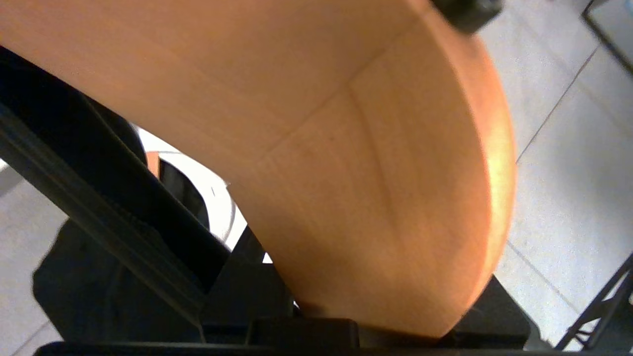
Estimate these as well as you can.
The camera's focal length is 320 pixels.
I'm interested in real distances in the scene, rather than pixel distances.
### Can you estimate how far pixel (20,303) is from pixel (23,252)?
About 9.5 centimeters

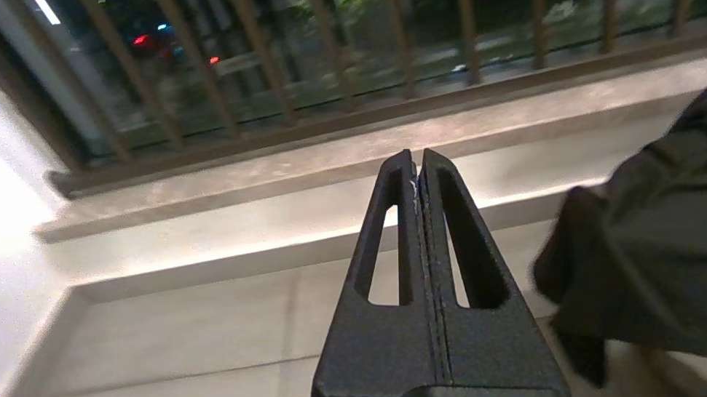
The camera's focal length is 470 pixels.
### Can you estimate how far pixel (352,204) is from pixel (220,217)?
About 28.2 centimeters

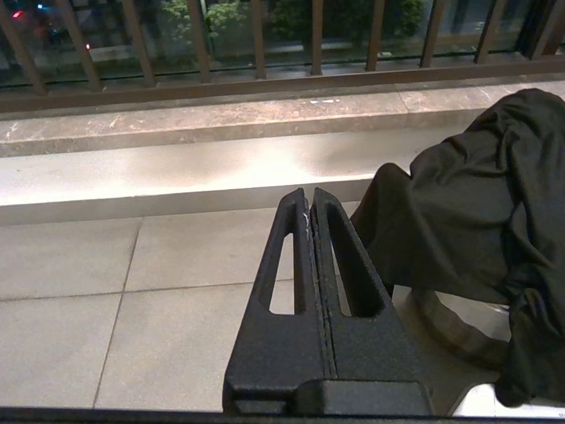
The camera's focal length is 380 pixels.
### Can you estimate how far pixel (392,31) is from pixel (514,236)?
About 56.2 centimeters

